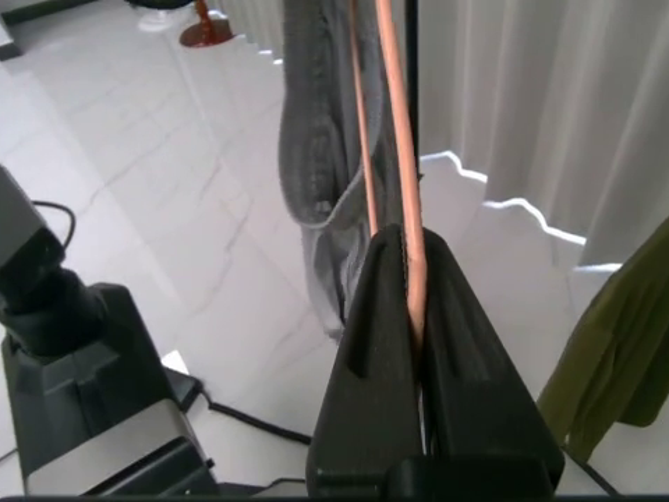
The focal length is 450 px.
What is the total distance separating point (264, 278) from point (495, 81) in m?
1.003

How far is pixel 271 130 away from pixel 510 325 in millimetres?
1451

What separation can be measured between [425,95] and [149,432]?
5.193ft

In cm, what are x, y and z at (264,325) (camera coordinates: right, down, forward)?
(-21.9, 23.5, 144.5)

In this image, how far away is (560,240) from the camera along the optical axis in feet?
4.861

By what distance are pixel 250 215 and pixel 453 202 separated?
2.605ft

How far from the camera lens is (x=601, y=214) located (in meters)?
1.236

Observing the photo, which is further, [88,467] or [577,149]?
[577,149]

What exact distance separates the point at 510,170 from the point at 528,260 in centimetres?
32.4

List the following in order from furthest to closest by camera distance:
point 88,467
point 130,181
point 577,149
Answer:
point 130,181 > point 577,149 > point 88,467

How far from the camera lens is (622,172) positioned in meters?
1.125

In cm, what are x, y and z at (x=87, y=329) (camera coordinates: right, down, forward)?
(-28.4, 9.1, 53.6)

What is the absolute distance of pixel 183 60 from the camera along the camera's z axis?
2854 millimetres

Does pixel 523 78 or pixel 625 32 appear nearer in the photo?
pixel 625 32

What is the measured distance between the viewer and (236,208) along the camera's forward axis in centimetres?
183.9

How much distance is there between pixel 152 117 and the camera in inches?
94.62

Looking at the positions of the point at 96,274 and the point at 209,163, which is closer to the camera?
the point at 96,274

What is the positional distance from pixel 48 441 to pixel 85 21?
156.78 inches

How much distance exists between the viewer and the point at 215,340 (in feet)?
4.684

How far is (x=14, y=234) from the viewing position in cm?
43.3

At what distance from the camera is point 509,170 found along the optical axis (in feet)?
5.054

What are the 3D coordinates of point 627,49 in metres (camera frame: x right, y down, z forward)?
(0.692, -0.476, 1.002)

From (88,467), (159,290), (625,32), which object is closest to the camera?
(88,467)
